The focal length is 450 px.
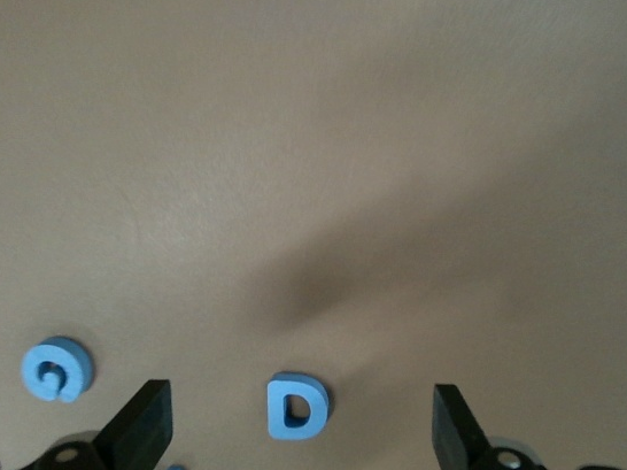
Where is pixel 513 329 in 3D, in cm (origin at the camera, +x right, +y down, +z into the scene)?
(9.2, 4.3, 19.9)

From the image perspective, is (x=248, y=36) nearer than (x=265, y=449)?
Yes

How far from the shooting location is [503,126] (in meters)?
0.182

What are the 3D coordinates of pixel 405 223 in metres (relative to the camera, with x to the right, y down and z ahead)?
(0.041, -0.005, 0.195)

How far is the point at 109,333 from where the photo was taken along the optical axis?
0.224 meters

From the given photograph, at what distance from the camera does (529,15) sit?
0.172m

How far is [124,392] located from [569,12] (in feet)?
0.875

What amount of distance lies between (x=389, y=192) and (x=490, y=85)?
6.0cm

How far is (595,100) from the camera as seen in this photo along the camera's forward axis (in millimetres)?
175

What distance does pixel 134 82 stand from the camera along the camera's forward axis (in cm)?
19.6

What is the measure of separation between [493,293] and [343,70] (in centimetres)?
11.7

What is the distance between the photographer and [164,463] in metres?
0.237

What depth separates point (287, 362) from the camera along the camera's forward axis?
21.6 centimetres

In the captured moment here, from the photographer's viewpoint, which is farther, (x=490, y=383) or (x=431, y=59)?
(x=490, y=383)

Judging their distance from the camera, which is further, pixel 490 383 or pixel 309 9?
pixel 490 383

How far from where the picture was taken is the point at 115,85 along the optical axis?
0.197 m

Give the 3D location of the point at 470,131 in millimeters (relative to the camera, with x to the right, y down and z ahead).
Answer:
(66, -43, 184)

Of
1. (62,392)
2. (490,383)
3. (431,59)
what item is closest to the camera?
(431,59)

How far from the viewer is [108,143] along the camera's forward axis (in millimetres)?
203

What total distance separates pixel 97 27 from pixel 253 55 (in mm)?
69

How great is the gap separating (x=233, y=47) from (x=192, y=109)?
1.25 inches

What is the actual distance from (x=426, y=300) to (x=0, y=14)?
225 millimetres

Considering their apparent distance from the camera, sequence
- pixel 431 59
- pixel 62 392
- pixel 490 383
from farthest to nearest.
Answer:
pixel 62 392
pixel 490 383
pixel 431 59
